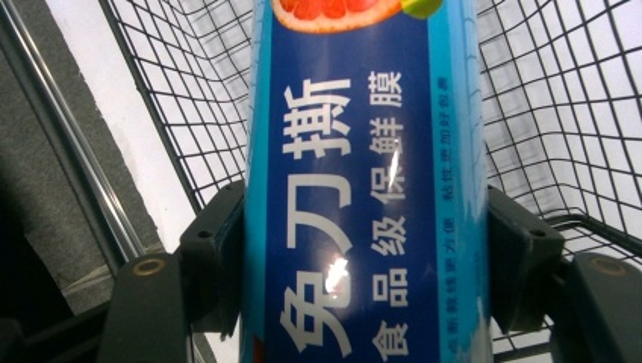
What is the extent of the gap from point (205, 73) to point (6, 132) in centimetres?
146.9

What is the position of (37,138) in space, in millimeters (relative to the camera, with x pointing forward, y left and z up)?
(1170, 1020, 156)

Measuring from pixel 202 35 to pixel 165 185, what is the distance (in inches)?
3.63

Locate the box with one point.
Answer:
[364,182]

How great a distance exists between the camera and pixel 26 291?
1.11m

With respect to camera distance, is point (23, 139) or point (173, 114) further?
point (23, 139)

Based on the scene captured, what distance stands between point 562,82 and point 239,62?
0.17m

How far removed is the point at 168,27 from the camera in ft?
0.61

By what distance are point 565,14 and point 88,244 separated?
148.9 cm

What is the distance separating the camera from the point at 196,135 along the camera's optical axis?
0.646ft

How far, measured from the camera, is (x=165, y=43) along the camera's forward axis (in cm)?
18.9

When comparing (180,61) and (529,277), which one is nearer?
(529,277)

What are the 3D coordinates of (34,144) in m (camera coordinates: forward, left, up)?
(1.178, 1.038, 0.135)

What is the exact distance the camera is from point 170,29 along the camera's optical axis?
0.615 feet

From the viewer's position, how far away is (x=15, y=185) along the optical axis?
1.23 meters

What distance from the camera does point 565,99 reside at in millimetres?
167

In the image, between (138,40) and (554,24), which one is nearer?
(554,24)

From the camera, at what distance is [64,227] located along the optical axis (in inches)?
48.42
